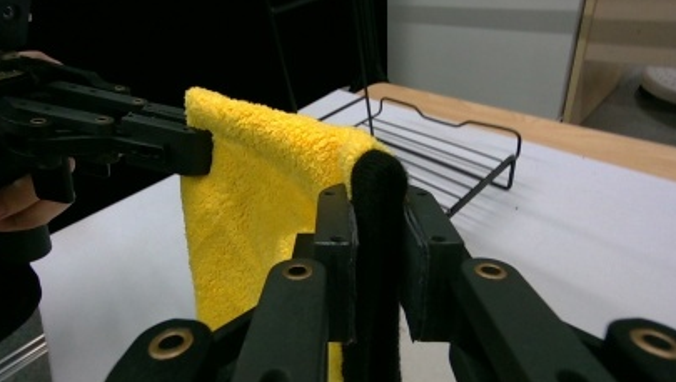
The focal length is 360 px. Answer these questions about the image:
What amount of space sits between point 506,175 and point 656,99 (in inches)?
65.80

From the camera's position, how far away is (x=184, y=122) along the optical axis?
0.179 meters

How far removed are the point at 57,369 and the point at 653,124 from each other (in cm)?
187.3

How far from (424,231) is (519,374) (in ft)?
0.118

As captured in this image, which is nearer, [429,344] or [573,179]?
[429,344]

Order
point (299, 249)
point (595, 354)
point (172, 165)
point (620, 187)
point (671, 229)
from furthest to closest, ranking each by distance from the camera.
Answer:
point (620, 187) → point (671, 229) → point (172, 165) → point (299, 249) → point (595, 354)

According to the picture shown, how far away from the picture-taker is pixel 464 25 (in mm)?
1464

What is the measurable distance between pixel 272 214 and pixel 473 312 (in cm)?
11.4

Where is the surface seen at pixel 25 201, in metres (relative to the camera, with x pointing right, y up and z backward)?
(-0.157, -0.005, -0.183)

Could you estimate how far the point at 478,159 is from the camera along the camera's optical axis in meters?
0.422

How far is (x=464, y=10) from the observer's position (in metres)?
1.433

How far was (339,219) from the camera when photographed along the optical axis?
0.084 metres

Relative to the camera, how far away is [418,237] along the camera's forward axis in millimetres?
79

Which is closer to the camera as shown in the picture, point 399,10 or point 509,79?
point 509,79

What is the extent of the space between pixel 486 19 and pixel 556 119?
1.552ft

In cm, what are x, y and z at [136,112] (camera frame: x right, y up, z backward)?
(-10.4, 4.0, -18.6)

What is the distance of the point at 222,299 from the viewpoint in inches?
7.34

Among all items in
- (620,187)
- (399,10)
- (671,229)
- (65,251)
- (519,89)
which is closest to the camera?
(671,229)

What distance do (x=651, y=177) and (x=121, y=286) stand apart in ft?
1.740

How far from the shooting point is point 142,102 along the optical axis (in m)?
0.188

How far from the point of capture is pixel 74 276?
1.254ft

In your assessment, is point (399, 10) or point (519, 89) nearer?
point (519, 89)

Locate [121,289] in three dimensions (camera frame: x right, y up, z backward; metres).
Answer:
(-0.212, -0.096, -0.355)
